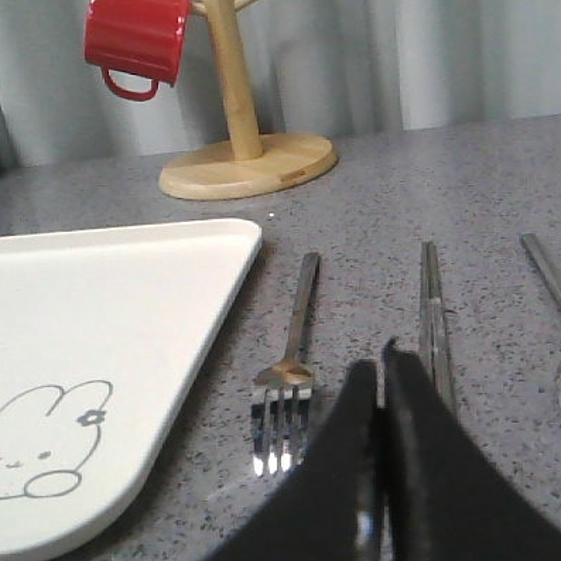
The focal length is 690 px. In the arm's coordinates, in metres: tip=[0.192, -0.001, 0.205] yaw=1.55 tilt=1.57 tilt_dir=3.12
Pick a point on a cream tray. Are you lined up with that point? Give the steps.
Cream tray: pixel (110, 307)
Where the gripper would land, going straight down: below the picture
Offset right in the picture ~ -0.161 m
Offset up in the picture ~ 0.242 m
Picture right, in the arm's axes = (cos(yaw), sin(yaw)) = (cos(1.55), sin(1.55)) = (0.021, 1.000)
Picture up, in the arm's axes = (-sin(yaw), cos(yaw)) = (-1.000, 0.021)
Move = offset right * picture right + offset up * picture up = -0.161 * (0.021, 1.000) + 0.242 * (-1.000, 0.021) = (-0.245, -0.156) m
Goal = tip + move = (0.192, -0.001) + (-0.245, -0.156) = (-0.053, -0.157) m
Length of the move = sqrt((-0.245)**2 + (-0.156)**2) = 0.290 m
Lined up (within 0.02 m)? 0.290 >= 0.02, so no
